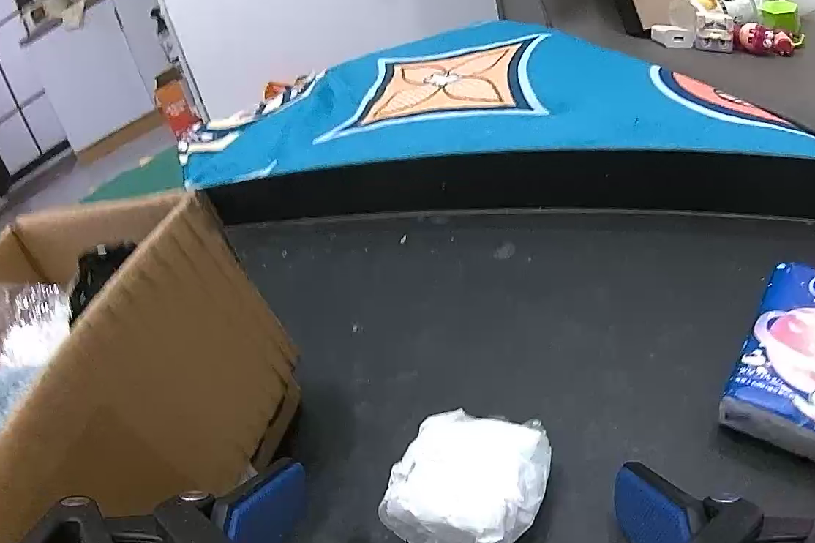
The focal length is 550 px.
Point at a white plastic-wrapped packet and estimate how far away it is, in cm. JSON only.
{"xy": [468, 493], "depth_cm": 13.9}
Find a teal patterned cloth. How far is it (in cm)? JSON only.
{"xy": [482, 94], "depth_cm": 40.1}
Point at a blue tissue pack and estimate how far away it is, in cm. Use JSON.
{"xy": [807, 365], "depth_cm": 14.5}
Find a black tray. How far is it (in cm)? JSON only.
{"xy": [592, 305], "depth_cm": 21.2}
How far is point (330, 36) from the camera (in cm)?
128.1
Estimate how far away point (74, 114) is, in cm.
192.9
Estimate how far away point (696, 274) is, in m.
0.210
